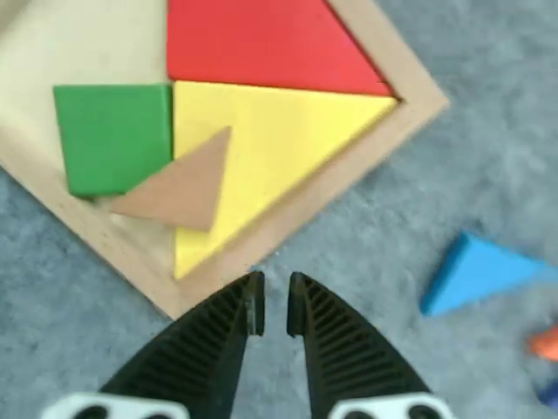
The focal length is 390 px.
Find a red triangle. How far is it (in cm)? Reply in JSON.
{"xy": [262, 44], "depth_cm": 11.7}
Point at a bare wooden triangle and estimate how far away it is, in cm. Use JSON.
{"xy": [180, 187], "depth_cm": 12.1}
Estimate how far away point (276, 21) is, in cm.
11.5
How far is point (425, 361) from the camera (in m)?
0.156
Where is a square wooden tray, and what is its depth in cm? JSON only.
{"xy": [418, 109], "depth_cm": 12.2}
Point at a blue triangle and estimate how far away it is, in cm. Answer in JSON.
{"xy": [485, 271], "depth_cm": 13.7}
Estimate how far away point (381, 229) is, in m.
0.142
